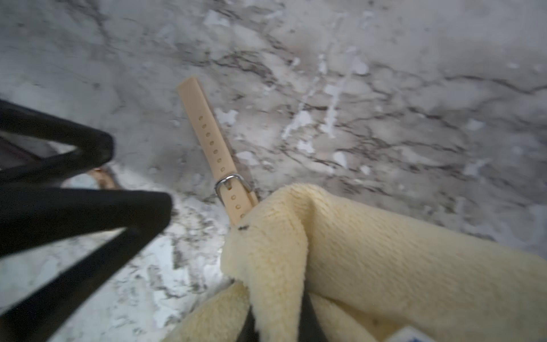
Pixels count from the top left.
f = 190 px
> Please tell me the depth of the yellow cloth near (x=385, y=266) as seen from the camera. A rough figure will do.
Approximately 0.08 meters.
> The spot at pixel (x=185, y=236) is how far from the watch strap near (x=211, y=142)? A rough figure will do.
Approximately 0.06 meters.
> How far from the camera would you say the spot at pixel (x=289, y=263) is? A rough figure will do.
Approximately 0.07 meters.
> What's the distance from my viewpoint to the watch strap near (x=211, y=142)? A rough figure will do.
Approximately 0.11 meters.
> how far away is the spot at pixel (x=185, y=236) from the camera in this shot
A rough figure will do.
Approximately 0.12 meters.
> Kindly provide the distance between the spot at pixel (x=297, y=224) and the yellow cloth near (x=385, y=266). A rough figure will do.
Approximately 0.04 meters.
